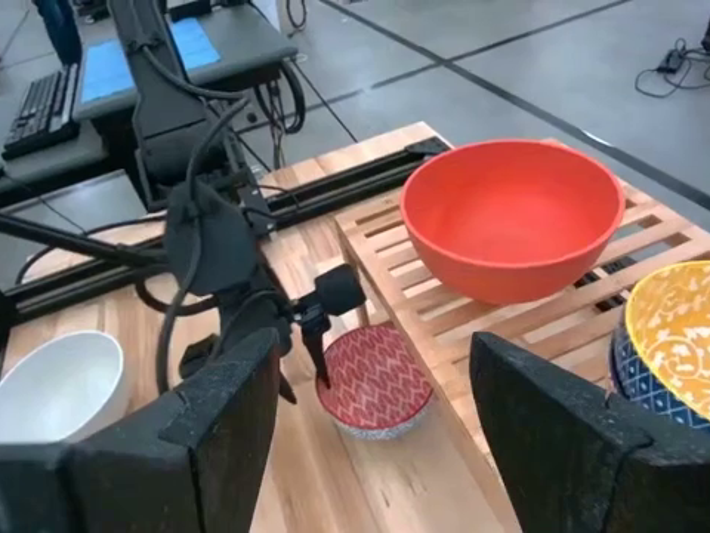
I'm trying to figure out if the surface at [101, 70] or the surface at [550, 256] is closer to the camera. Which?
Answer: the surface at [550, 256]
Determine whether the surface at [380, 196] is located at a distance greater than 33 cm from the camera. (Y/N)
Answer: Y
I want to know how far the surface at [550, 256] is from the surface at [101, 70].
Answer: 106 cm
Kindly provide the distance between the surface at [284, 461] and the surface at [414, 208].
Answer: 29 cm
